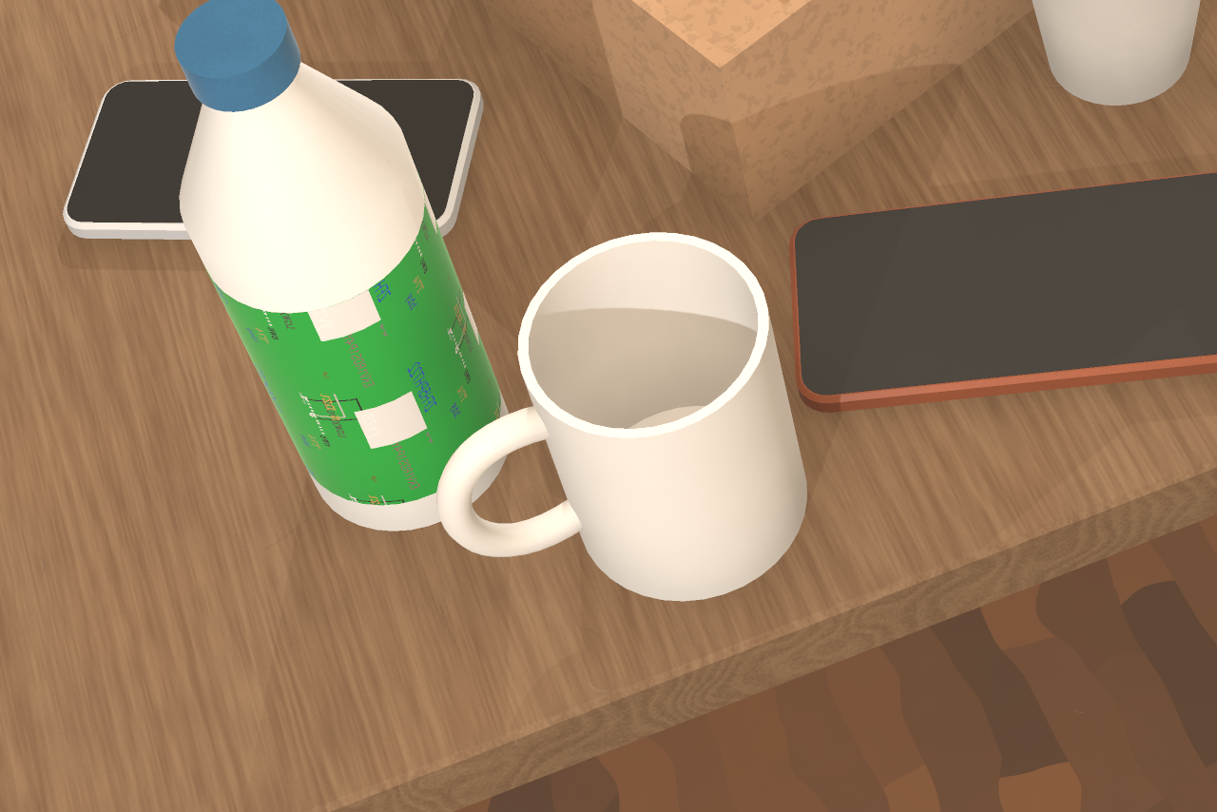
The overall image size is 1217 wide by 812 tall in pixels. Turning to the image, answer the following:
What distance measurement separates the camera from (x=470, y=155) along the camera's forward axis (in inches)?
34.56

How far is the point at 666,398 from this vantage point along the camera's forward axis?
2.610 ft

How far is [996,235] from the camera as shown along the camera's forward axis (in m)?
0.810

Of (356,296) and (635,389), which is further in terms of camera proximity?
(635,389)

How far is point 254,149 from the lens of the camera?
677mm

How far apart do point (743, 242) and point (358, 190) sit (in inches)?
7.26

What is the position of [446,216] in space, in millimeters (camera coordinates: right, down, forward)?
(-54, -63, 859)

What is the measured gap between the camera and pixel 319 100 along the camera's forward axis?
0.683 m

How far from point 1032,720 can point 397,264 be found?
1024mm

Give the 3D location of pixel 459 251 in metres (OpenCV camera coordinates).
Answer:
(-0.049, -0.051, 0.858)

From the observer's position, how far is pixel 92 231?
88.7 centimetres

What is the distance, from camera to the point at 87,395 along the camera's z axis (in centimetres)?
85.3

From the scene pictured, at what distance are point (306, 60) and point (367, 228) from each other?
0.245 m

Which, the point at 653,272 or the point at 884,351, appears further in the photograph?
the point at 884,351

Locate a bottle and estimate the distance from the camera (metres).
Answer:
[331,268], 0.695 metres

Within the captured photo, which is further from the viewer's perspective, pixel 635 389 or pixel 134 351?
pixel 134 351

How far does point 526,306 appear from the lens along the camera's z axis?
2.755 ft

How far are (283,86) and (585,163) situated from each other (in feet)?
0.713
